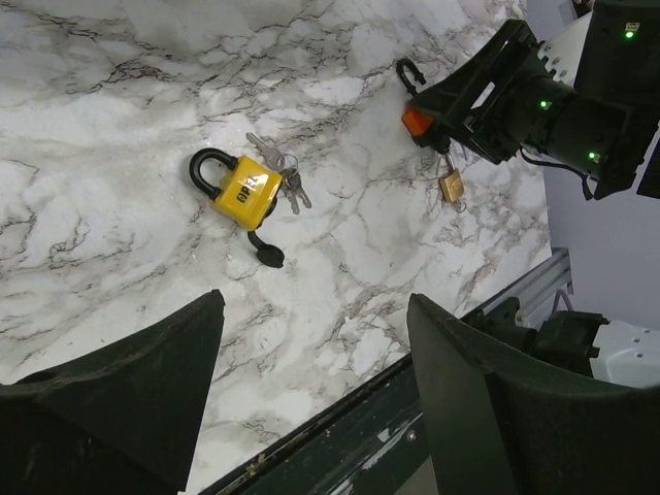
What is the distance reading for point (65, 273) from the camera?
0.811ft

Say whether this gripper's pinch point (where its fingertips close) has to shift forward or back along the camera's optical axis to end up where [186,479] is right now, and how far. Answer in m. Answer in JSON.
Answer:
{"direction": "back", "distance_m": 0.036}

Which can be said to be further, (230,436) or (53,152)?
(230,436)

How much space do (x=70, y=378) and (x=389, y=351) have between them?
39.5cm

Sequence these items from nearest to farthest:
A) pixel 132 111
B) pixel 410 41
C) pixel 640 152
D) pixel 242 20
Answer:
1. pixel 132 111
2. pixel 640 152
3. pixel 242 20
4. pixel 410 41

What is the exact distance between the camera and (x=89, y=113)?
25.3 centimetres

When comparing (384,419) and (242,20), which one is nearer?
(242,20)

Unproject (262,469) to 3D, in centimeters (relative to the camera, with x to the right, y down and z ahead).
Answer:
(-6.0, 18.6, 34.4)

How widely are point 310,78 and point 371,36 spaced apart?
0.334 feet

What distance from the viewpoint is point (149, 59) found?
276mm

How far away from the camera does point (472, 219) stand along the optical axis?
21.47 inches

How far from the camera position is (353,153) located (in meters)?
0.401

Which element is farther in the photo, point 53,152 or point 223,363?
point 223,363

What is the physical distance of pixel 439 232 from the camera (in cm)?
49.8

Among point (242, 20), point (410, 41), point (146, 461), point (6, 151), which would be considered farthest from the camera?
point (410, 41)

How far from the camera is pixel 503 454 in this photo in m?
0.067

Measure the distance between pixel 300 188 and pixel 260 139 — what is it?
0.178 feet

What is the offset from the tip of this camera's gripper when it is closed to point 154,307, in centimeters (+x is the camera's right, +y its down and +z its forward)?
(-11.9, 2.0, 13.2)

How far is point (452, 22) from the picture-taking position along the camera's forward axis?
0.508 meters

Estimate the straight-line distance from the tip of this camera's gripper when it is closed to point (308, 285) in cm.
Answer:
22.1

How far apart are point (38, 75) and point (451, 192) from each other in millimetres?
411

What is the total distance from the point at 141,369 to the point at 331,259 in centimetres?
30.1

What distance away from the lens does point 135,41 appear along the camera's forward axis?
0.886ft

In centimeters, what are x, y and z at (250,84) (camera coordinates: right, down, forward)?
(-6.7, -13.7, 32.6)

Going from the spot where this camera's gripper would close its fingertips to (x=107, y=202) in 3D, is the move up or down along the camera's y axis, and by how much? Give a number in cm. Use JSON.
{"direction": "up", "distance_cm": 5.1}

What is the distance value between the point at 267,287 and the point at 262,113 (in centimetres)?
14.4

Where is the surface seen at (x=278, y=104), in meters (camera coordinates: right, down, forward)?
(-0.046, -0.127, 0.345)
